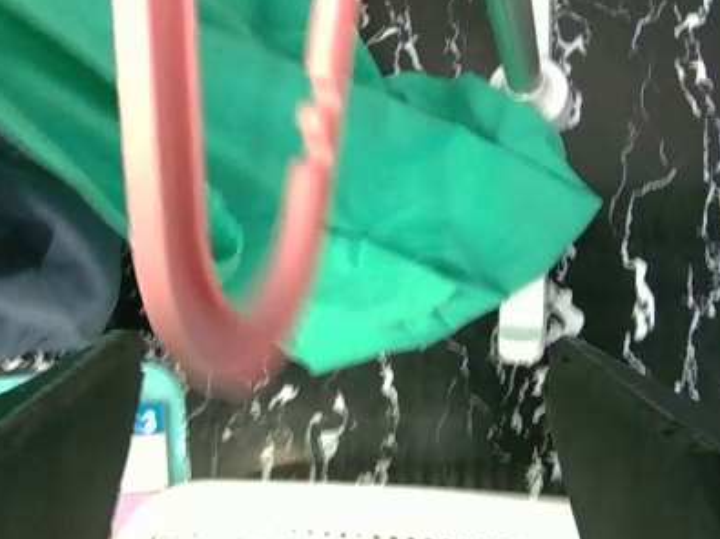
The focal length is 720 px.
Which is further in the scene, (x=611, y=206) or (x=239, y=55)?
(x=611, y=206)

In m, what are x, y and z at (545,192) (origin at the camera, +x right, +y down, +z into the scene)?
(0.123, -0.052, 0.476)

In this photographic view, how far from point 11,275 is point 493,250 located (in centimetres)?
29.3

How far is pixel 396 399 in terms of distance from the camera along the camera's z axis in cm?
51.4

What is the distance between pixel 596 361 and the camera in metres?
0.125

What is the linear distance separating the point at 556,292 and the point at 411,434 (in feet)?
0.469

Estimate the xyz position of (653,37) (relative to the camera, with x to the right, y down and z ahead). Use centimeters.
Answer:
(21.4, -16.9, 51.9)

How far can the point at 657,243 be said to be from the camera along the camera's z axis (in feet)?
1.614

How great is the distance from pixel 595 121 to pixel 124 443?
1.502ft

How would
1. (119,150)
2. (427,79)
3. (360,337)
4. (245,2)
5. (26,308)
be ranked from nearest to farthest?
(119,150) → (245,2) → (26,308) → (360,337) → (427,79)

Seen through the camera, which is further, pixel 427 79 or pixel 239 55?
pixel 427 79

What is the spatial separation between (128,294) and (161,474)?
14.7cm

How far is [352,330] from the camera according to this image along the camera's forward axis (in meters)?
0.500

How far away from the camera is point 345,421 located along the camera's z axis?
52.0 cm

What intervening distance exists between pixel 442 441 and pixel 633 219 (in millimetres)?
204

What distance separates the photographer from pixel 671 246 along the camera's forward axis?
48.9cm

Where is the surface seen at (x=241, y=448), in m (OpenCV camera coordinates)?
(-0.089, 0.134, 0.535)

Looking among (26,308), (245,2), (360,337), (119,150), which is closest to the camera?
(119,150)

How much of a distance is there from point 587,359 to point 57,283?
337 mm

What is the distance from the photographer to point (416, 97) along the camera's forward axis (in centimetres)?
54.7

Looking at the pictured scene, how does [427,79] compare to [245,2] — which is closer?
[245,2]

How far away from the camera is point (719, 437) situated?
9.2 centimetres

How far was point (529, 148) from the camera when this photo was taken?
1.570 ft
